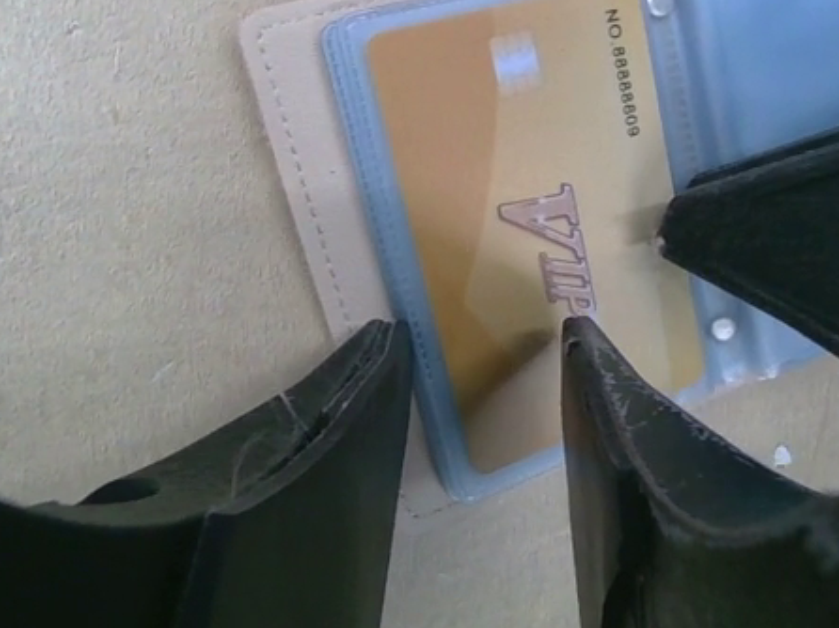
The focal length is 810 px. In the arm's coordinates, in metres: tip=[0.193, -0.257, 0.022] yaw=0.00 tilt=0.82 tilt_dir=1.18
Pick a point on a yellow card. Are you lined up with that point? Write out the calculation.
Yellow card: at (516, 89)
Where the gripper would land if lowered vertically: (464, 322)
Gap right in the picture ≈ 0.010 m
Gap up in the picture ≈ 0.045 m
Picture right, in the arm's axes = (cos(yaw), sin(yaw)) = (cos(0.00), sin(0.00)) = (1.000, 0.000)
Picture up, in the arm's axes = (-sin(yaw), cos(yaw)) = (0.000, 1.000)
Move = gap right × picture right + gap up × picture up = 0.010 × (1.000, 0.000) + 0.045 × (0.000, 1.000) = (0.010, 0.045) m
Target = tip + move = (0.193, -0.257) + (0.010, 0.045) = (0.203, -0.212) m
Distance to move = √(0.010² + 0.045²) = 0.046 m
Lined up (within 0.02 m)? 0.046 ≥ 0.02, so no
